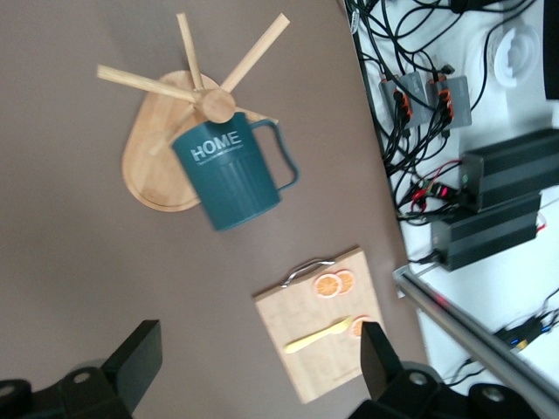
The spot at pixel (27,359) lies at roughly 22 in from the camera.
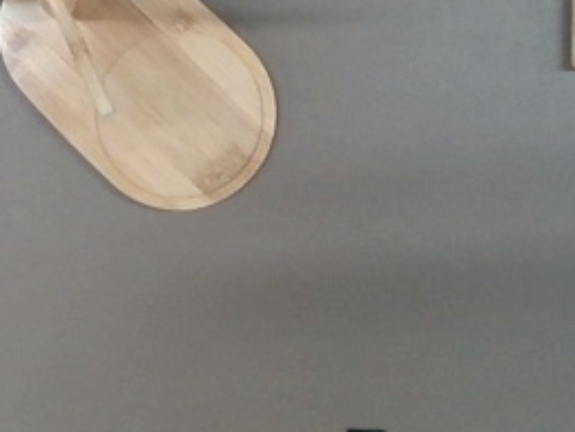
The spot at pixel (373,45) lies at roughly 25 in from the camera.
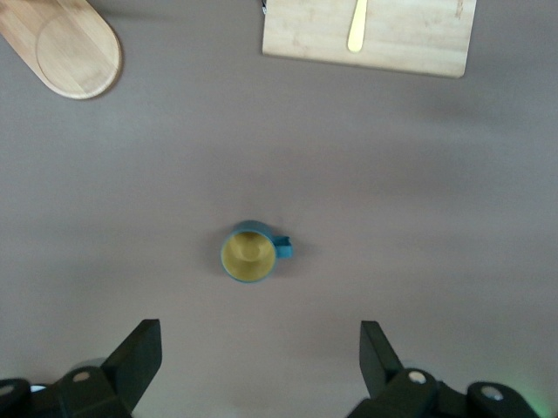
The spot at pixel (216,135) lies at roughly 22 in from the camera.
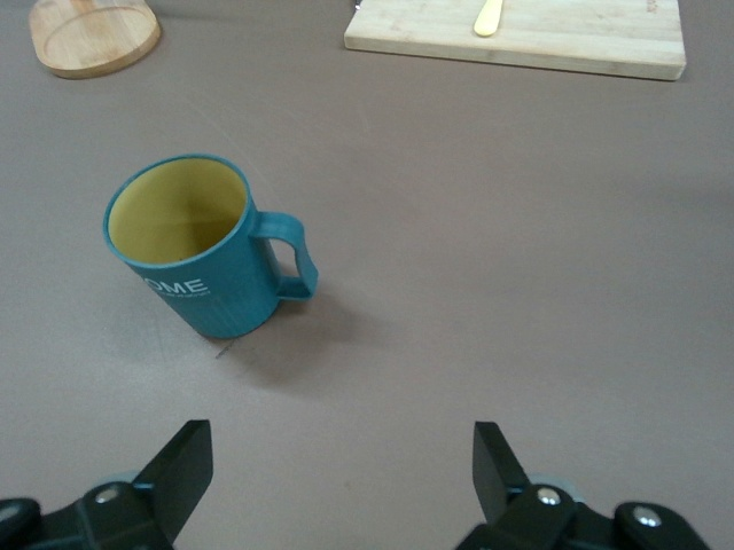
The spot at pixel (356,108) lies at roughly 17 in from the camera.
